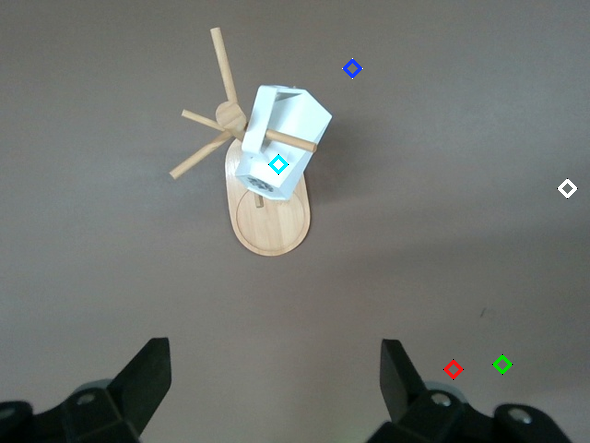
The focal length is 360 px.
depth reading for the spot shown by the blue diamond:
0.60 m
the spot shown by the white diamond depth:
0.62 m
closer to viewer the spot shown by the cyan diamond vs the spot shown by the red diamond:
the spot shown by the cyan diamond
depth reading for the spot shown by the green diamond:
0.66 m
